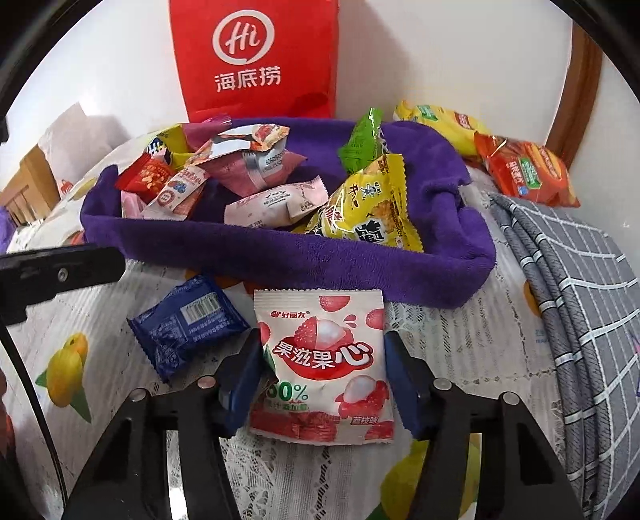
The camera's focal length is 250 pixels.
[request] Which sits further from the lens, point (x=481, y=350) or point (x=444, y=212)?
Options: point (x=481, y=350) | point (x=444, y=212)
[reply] point (x=444, y=212)
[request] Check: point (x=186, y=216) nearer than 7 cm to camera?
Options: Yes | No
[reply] No
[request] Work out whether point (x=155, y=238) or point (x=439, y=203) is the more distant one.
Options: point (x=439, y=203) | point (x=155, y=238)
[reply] point (x=439, y=203)
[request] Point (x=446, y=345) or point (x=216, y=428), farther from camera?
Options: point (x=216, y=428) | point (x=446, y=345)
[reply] point (x=446, y=345)
